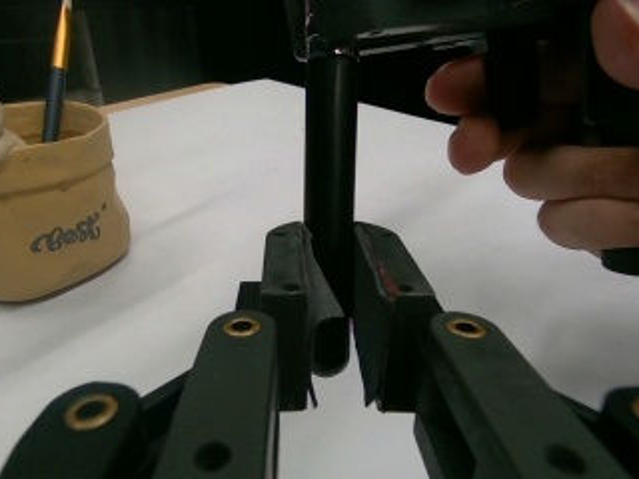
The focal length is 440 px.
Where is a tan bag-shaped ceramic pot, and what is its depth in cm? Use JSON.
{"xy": [40, 220], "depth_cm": 19.4}
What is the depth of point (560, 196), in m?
0.146
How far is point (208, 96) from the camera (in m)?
0.533
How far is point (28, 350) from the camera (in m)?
0.189
